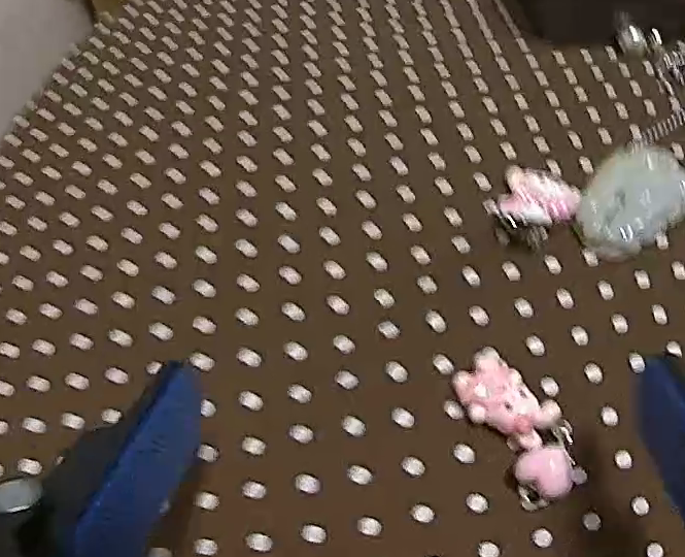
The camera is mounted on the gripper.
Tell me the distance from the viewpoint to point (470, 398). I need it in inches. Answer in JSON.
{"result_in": 5.6}
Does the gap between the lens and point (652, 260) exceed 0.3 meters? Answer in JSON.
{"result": false}
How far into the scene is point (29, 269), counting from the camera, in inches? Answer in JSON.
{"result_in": 7.0}
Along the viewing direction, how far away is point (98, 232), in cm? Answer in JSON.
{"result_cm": 18.5}
